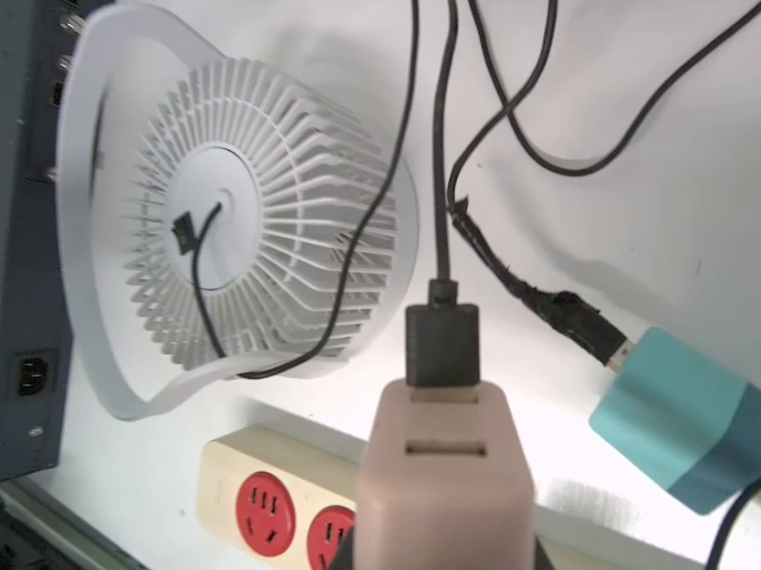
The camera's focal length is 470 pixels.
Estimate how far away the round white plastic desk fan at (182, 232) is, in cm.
17.8
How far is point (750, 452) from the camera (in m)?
0.135
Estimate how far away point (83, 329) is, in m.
0.213
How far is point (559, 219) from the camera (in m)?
0.193
